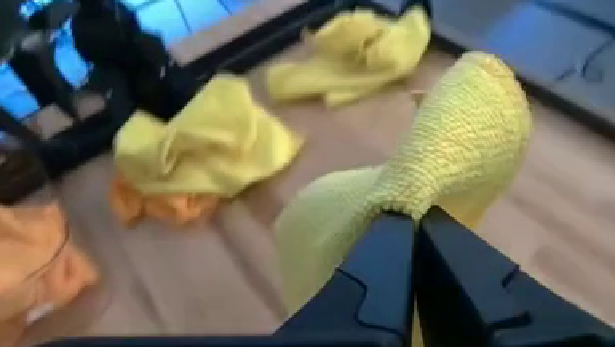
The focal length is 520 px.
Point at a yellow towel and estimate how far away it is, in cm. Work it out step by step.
Pixel: (205, 154)
Endpoints: (126, 181), (270, 115)
Span in pixels = √((270 - 126)² + (181 - 115)²) = 158 px
Real span ≈ 19.1 cm
Distance = focal length · real span / span in pixels = 520 · 19.1 / 158 = 62.9 cm
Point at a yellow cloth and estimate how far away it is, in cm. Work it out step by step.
Pixel: (371, 48)
Endpoints: (272, 95), (427, 18)
Span in pixels = √((427 - 272)² + (95 - 18)²) = 173 px
Real span ≈ 25.7 cm
Distance = focal length · real span / span in pixels = 520 · 25.7 / 173 = 77.2 cm
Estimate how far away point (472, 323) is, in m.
0.065
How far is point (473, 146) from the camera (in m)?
0.120
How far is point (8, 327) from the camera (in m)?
0.523
